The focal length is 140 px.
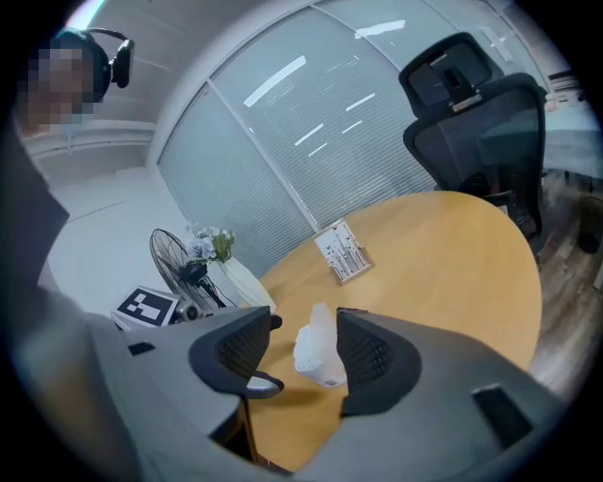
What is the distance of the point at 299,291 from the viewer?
438mm

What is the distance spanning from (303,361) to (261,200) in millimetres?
1022

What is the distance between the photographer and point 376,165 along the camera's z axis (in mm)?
758

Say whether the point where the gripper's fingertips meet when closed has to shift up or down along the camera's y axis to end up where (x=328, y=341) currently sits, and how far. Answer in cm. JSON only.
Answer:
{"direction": "down", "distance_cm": 6.1}

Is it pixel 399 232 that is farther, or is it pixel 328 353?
pixel 399 232

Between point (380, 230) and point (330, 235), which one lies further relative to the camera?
point (380, 230)

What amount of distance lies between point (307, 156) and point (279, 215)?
448mm

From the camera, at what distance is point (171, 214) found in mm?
1200

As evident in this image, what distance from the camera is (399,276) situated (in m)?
0.246

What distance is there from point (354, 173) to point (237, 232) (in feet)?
3.319

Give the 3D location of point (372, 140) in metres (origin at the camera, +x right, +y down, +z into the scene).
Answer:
(0.428, -0.590, 0.707)

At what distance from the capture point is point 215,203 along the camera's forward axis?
111.9cm

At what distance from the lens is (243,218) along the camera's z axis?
110.4 cm

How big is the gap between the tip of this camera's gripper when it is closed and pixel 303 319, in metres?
0.248

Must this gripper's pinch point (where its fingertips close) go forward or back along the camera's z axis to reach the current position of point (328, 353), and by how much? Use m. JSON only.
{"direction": "forward", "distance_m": 0.025}

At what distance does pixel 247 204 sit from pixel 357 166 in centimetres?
83.3

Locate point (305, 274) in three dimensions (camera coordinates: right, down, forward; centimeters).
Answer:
(1.5, 13.5, 51.8)

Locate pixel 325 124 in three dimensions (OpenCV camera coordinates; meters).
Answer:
(0.146, -0.702, 0.734)

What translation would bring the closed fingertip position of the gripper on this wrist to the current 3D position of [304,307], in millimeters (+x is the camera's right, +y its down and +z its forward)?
(15, 128, 242)

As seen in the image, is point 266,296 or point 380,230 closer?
point 266,296

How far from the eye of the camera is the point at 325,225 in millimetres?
983

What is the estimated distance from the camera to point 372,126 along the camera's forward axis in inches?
26.46

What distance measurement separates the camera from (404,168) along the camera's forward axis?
0.717 metres

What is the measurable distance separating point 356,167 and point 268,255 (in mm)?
931

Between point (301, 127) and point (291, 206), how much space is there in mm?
532

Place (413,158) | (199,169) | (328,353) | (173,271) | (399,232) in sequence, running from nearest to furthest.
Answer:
(328,353) → (399,232) → (413,158) → (173,271) → (199,169)

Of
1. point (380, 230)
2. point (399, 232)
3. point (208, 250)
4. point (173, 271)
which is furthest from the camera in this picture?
point (173, 271)
